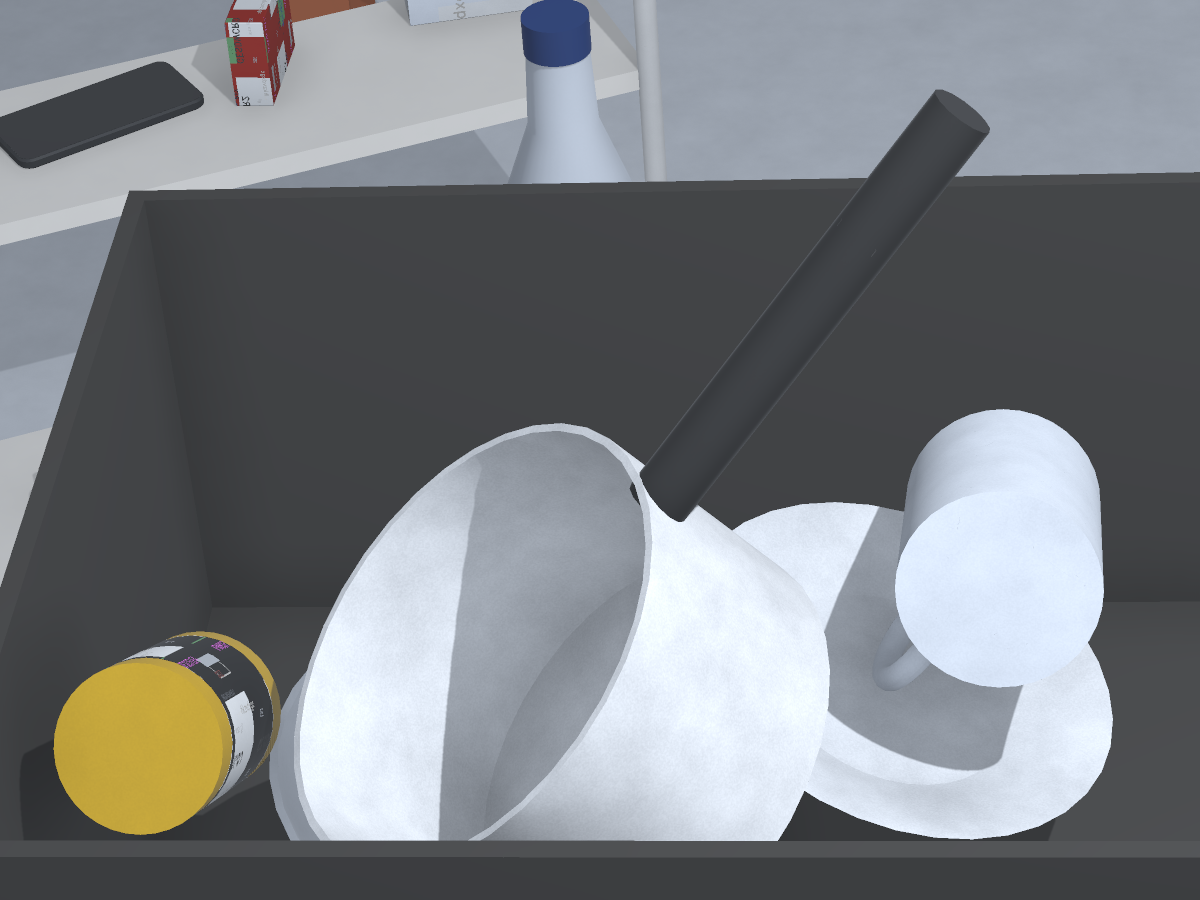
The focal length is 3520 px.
### In this image, is the spot at pixel x=89, y=145 over 3.4 ft away from the camera?
Yes.

### Where along the depth axis is the spot at pixel x=267, y=690, counting from the camera? Measure in feet.
4.3

### Camera-to-pot near x=552, y=598 range? Measure in feet.
4.3

### I need to know which is nearer the camera, the spot at pixel x=579, y=748 or the spot at pixel x=399, y=157.
spot at pixel x=579, y=748

### How far away does the mug near x=996, y=555 sit from the point where this was shot? Measure in feet.
4.3

### 7.8 ft: is the bottle near x=166, y=732 farther than that from the camera?
No.

### What's the camera depth reading for the spot at pixel x=480, y=706? Measure in feet.
4.3

